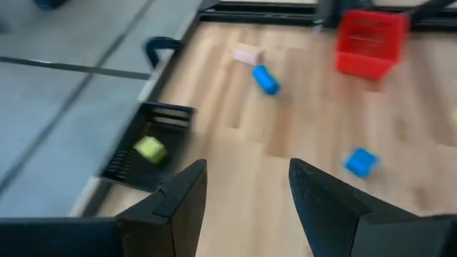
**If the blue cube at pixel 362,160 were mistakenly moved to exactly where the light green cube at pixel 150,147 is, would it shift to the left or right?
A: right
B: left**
B: left

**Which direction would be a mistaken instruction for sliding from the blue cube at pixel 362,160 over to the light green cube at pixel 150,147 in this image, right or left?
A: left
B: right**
B: right

